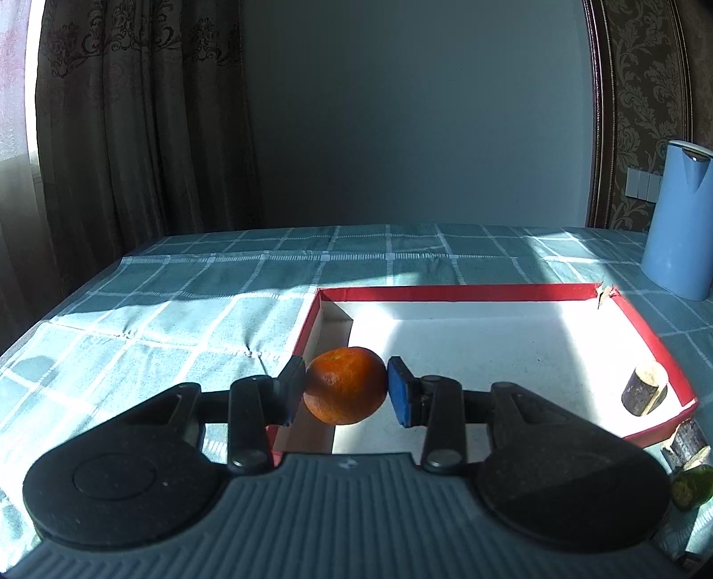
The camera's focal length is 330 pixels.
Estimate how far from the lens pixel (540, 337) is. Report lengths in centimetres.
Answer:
27.4 centimetres
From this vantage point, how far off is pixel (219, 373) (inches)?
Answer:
10.3 inches
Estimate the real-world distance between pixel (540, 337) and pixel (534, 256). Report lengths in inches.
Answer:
8.8 inches
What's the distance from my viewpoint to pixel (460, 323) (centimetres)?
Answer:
30.7 centimetres
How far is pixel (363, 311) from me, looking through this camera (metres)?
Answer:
0.323 metres
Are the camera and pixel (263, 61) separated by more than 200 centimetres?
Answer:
Nope
